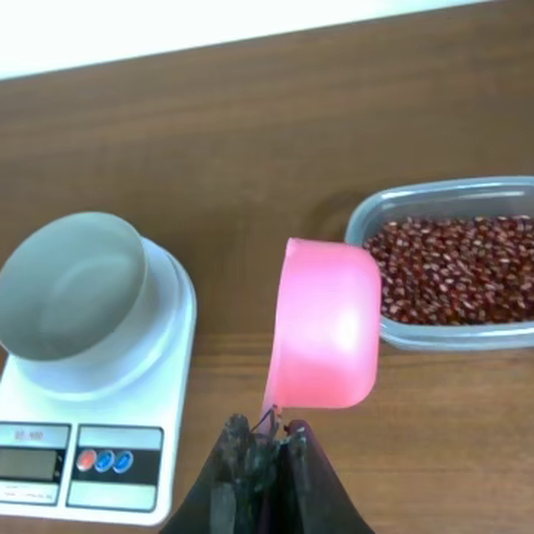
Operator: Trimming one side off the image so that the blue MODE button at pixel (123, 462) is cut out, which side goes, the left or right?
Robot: Left
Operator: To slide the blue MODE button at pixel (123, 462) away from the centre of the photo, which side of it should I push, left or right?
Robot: Right
